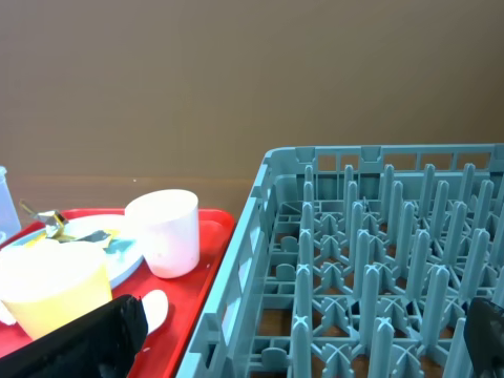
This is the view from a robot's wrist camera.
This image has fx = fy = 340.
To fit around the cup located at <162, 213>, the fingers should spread 63 mm.
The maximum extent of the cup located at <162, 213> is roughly 97 mm.
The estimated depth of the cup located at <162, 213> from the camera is 370 mm.
